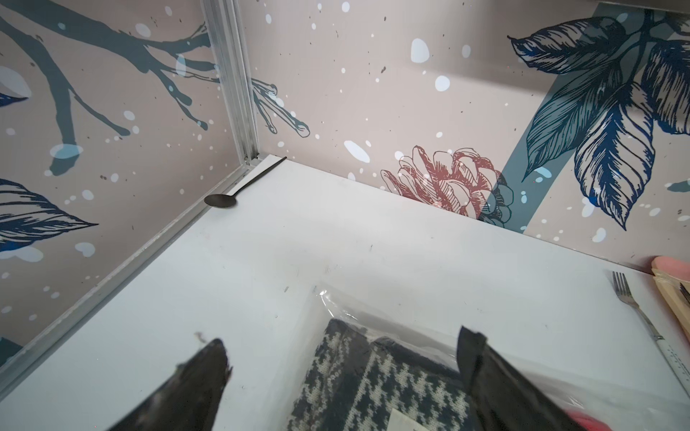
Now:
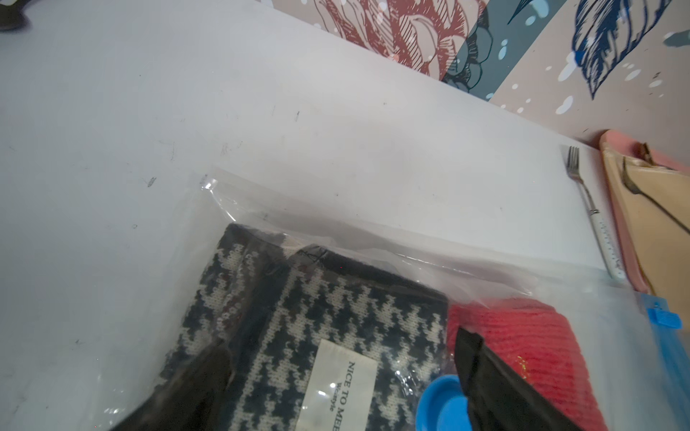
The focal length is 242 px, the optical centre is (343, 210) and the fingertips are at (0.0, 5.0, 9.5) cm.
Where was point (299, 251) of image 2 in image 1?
[376, 340]
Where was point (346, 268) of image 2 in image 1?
[409, 356]
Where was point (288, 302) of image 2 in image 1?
[370, 375]
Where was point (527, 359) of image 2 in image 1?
out of view
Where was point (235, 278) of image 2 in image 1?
[338, 354]
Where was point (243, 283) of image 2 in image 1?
[342, 357]
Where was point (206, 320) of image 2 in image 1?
[319, 381]
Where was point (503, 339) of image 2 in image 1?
out of view
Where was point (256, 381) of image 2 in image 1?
[350, 427]
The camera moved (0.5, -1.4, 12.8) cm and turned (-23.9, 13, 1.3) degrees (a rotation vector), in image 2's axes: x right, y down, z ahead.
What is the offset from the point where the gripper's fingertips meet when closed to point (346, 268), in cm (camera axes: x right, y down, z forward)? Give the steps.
In image 1: (409, 356)
Lens distortion: small, but non-square pixels can throw off triangulation
Estimated depth ~ 17.9 cm
Right of the camera ~ 0.2 cm
Down from the camera ~ 4.0 cm
Offset = (right, down, depth) - fingertips = (0.2, 4.0, 17.9) - (0.0, 5.0, 9.5) = (0.2, -1.0, 8.4) cm
If I closed now, would that point be between the fingertips? no
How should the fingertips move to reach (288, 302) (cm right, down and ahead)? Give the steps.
In image 1: (370, 375)
Lens distortion: small, but non-square pixels can throw off triangulation
Estimated depth ~ 16.3 cm
Right of the camera ~ -3.7 cm
Down from the camera ~ 5.8 cm
Offset = (right, down, depth) - fingertips = (-3.7, 5.8, 16.3) - (0.0, 5.0, 9.5) = (-3.7, 0.8, 6.8) cm
If I closed now, would that point be between the fingertips? no
